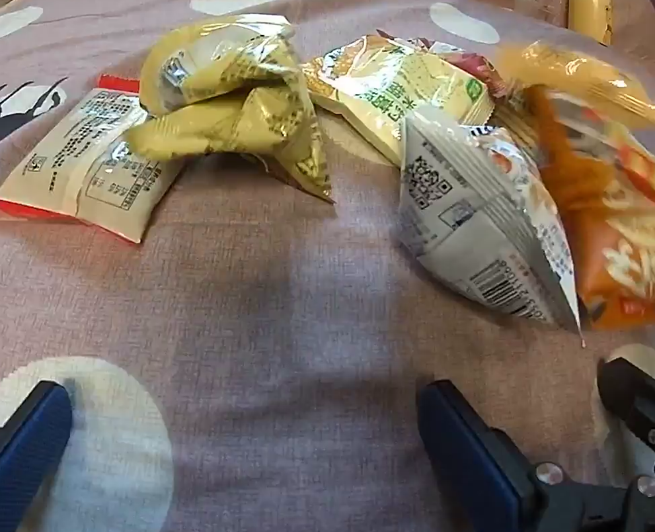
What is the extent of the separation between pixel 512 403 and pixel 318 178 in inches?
4.01

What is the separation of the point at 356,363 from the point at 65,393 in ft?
0.270

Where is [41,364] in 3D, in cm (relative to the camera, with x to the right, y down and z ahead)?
(-8.2, 2.9, 9.7)

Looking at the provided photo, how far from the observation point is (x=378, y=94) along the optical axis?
0.172 meters

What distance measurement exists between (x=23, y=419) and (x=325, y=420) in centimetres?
7.7

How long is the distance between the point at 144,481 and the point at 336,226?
10.4 centimetres

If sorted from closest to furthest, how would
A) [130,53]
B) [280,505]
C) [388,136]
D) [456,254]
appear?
[280,505]
[456,254]
[388,136]
[130,53]

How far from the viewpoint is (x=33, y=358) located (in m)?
0.097

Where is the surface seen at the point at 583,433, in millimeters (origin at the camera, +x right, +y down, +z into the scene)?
(89, 54, 112)

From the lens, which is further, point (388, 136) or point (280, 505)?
point (388, 136)

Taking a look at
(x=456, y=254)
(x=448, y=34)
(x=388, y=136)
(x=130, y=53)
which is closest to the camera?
(x=456, y=254)

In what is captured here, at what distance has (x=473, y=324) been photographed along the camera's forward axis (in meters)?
0.132

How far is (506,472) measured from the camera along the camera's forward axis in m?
0.073

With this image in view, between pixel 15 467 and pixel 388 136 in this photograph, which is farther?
pixel 388 136

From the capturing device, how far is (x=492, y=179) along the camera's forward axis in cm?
9.6

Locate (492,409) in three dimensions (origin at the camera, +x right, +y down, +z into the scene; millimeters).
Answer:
(52, 43, 114)

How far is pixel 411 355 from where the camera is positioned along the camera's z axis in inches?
4.79

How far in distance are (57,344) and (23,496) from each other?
0.169 feet

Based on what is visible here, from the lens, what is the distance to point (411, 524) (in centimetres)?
9.1

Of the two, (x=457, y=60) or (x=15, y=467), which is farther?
(x=457, y=60)

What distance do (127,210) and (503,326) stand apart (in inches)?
5.37

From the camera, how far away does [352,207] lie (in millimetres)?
154

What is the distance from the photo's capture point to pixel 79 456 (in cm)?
8.5
